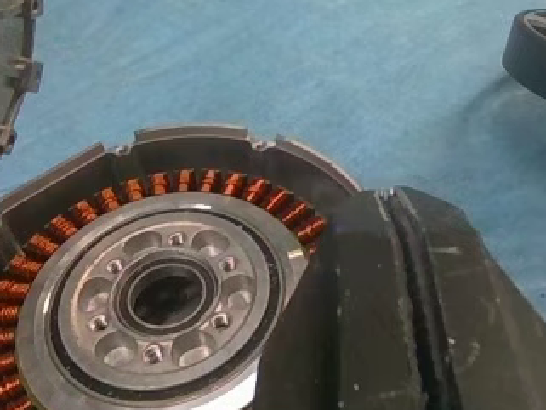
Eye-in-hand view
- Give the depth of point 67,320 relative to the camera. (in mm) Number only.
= 136
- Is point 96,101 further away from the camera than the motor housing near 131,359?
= Yes.
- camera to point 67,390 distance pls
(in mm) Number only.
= 128
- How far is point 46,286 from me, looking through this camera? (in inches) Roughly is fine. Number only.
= 6
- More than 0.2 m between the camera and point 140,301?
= No.
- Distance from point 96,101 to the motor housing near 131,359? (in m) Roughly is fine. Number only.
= 0.13
